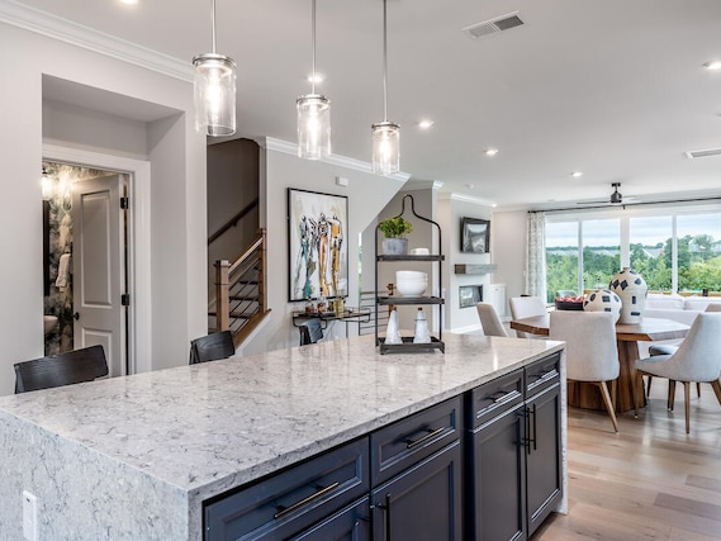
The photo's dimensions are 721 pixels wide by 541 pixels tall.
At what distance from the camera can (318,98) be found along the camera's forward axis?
2.23 metres

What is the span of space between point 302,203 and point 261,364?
3.58 meters

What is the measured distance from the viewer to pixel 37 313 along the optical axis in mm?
2785

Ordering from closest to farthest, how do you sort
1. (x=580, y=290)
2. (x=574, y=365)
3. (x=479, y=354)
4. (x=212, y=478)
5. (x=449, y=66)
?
1. (x=212, y=478)
2. (x=479, y=354)
3. (x=449, y=66)
4. (x=574, y=365)
5. (x=580, y=290)

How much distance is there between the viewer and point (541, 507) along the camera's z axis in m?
2.37

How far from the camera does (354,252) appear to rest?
253 inches

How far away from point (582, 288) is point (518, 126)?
7151 mm

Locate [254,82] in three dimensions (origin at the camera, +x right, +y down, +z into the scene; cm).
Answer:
(-78, -137, 370)

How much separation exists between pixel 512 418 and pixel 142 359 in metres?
2.82

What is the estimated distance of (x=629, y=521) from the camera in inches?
102

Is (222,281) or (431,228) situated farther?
(431,228)

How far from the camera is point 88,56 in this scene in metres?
2.98

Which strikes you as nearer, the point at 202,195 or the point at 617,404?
the point at 202,195

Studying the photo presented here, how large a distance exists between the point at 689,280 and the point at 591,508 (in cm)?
864

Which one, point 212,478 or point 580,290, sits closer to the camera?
point 212,478

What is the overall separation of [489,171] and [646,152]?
1972mm

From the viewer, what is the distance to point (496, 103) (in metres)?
4.18

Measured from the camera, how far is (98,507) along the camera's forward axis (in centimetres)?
109

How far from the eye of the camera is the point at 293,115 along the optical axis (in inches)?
176

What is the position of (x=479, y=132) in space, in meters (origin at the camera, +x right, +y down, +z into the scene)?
(1.20, -1.39, 5.09)

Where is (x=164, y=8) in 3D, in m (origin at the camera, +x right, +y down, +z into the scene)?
(-1.02, -1.36, 2.62)

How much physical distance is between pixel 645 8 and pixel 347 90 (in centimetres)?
199

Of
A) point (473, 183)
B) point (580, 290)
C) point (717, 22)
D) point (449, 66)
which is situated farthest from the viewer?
point (580, 290)
